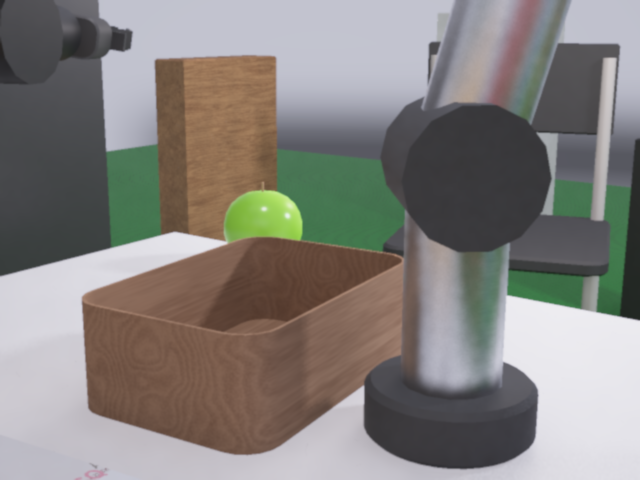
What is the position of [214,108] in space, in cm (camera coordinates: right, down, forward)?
(-26.3, -32.8, 223.7)

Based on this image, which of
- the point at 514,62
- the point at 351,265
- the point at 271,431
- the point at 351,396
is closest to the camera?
the point at 514,62

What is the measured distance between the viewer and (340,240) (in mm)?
3773

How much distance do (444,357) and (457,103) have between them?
0.147 metres

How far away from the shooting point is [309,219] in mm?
4170

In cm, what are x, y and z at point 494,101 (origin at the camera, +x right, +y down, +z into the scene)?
(9.4, -7.5, 48.6)

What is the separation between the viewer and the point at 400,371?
569 millimetres

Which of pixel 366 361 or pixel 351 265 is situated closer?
pixel 366 361

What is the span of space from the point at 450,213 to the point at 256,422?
0.552 feet

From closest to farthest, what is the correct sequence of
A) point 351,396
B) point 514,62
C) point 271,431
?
point 514,62, point 271,431, point 351,396

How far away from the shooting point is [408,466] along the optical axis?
520mm

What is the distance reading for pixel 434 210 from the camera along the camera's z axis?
0.485m

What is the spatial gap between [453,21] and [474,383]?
20.8cm

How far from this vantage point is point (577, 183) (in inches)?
202.28

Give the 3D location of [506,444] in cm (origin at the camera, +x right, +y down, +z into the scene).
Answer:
(10.7, 11.8, 51.7)

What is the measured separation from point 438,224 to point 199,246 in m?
0.574

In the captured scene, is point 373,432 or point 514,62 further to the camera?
point 373,432

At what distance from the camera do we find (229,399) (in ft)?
1.724

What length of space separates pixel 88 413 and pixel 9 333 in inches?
7.29

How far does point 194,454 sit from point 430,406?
0.468 ft

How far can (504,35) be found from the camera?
0.479m

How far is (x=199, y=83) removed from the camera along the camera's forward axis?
7.156 feet

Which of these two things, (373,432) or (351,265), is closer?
(373,432)
